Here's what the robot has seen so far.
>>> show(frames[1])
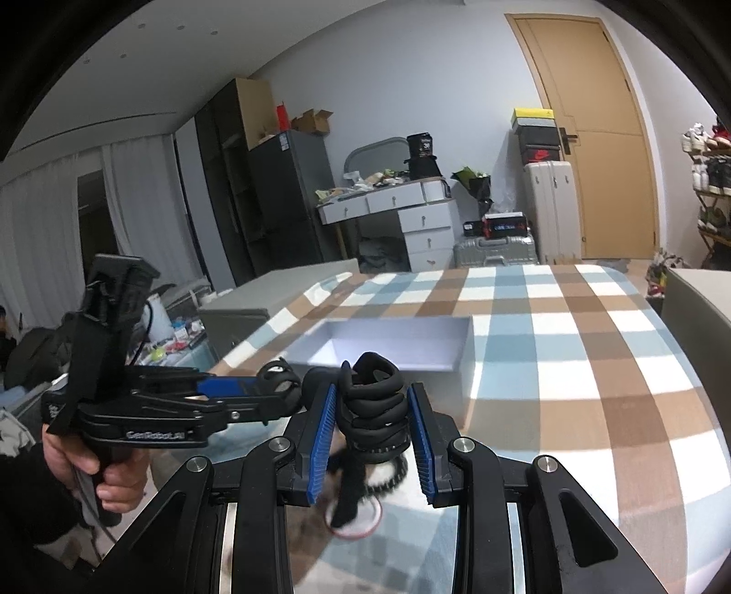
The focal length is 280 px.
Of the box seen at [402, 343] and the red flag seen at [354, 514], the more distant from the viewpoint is the box.
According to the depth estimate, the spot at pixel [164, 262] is 261.5 cm from the camera.
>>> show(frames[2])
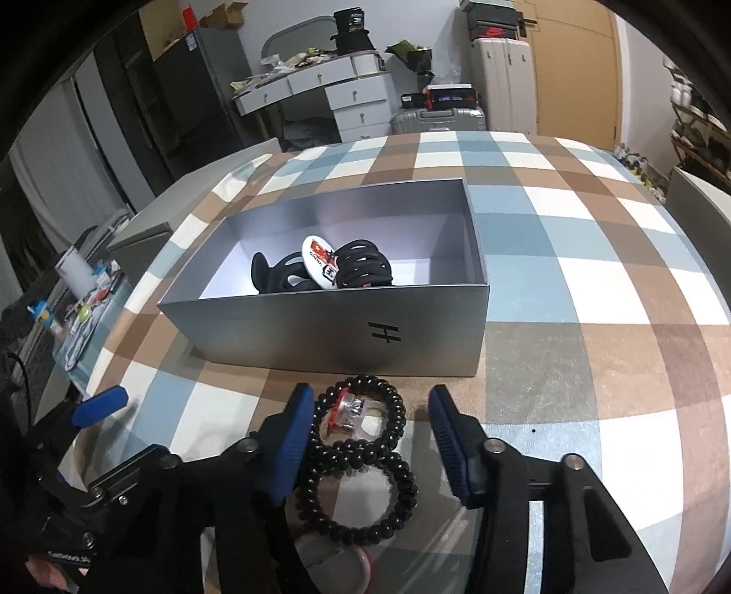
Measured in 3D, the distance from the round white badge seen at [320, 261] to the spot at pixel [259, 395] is 9.5 cm.
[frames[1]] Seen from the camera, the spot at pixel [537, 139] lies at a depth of 123.1 cm.
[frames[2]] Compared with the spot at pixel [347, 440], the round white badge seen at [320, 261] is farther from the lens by 6.1 cm.
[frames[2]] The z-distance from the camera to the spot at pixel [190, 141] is 147.1 cm.
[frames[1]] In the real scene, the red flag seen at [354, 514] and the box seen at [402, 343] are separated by 20.5 cm, point to point.
